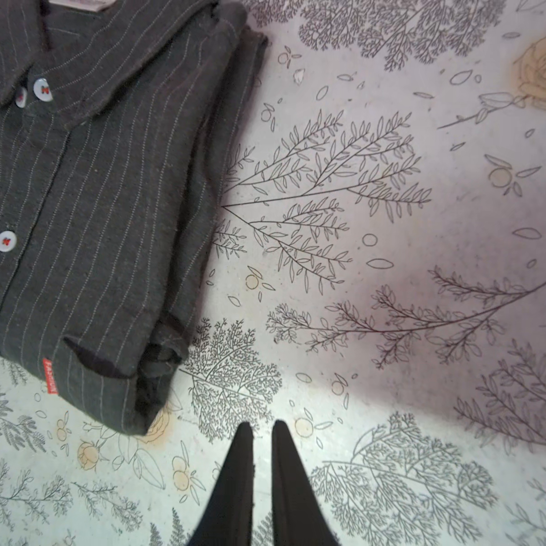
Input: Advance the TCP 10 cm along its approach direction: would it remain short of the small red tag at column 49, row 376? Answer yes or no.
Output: no
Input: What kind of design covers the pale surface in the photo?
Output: It is covered with line drawings of leafy branches and small flowers.
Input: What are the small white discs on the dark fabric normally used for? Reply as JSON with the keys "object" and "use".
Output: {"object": "buttons", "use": "fastening a garment closed"}
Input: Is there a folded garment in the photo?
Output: Yes, there is.
